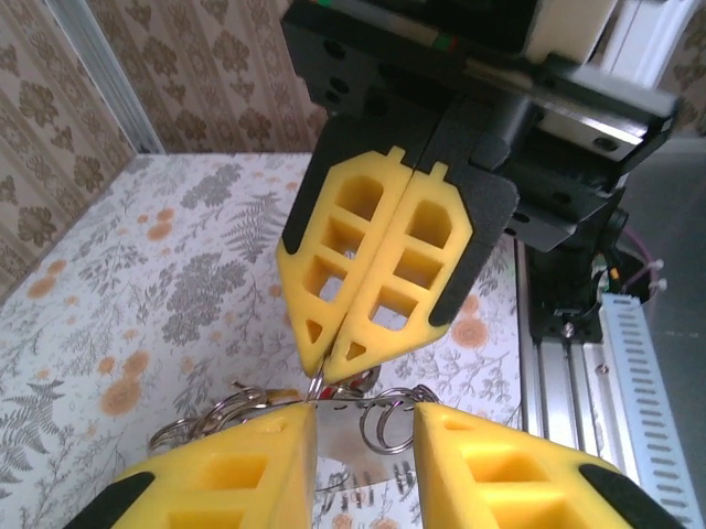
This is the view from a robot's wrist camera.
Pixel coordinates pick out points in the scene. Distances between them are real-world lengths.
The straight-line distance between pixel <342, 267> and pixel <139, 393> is 46.8cm.
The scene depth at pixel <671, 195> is 58.4cm.
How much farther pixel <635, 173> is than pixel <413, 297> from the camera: 51.5cm.
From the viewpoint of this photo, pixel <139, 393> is 48.5cm away.
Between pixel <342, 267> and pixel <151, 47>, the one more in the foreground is pixel <342, 267>.
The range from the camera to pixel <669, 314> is 46.4cm.
